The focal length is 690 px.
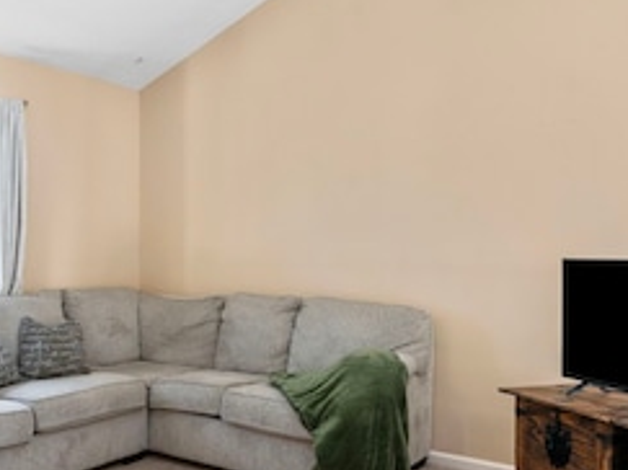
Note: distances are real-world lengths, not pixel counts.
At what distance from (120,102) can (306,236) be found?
1.85 meters

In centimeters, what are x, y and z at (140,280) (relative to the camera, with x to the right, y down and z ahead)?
(-137, 36, 517)

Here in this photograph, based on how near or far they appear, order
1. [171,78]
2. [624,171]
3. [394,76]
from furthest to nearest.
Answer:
[171,78], [394,76], [624,171]

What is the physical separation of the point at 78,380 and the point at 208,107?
2.22 meters

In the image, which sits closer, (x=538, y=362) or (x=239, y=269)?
(x=538, y=362)

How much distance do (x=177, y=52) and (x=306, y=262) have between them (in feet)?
5.85

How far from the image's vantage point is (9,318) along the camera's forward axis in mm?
3724

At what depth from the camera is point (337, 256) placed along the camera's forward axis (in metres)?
4.31

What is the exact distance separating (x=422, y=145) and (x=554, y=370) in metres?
1.38

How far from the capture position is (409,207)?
4.05 metres

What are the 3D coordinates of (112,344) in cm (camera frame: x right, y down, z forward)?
(-133, 72, 427)

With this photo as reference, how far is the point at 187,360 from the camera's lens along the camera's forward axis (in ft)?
14.1

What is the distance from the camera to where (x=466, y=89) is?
3.91 metres

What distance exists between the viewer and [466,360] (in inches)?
151

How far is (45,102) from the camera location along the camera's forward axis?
447cm

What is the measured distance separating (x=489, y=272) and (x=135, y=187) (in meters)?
2.73

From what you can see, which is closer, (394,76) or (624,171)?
(624,171)

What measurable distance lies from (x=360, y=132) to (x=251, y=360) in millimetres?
1513

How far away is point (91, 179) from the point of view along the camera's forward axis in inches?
189

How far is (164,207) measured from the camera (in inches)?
199

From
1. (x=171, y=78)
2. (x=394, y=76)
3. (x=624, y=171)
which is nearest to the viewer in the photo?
(x=624, y=171)

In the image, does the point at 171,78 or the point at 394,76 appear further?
the point at 171,78

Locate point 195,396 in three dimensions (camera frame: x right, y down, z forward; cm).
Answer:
(-66, 87, 358)
